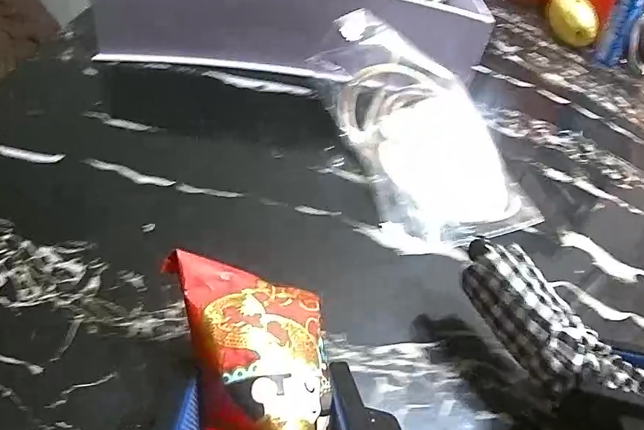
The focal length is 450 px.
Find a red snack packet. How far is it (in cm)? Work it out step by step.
Pixel: (253, 330)
Endpoints: (200, 387), (326, 374)
Span in the image = sqrt((326 - 200)**2 + (387 - 374)**2) = 127 px
Physical span ~ 3.0 cm
Depth = focal length * physical span / span in the image = 450 * 3.0 / 127 = 10.6 cm
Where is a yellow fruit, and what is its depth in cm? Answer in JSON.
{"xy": [573, 17], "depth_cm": 30.2}
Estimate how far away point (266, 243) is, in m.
0.169
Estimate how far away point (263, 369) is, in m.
0.097
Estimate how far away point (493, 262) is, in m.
0.125
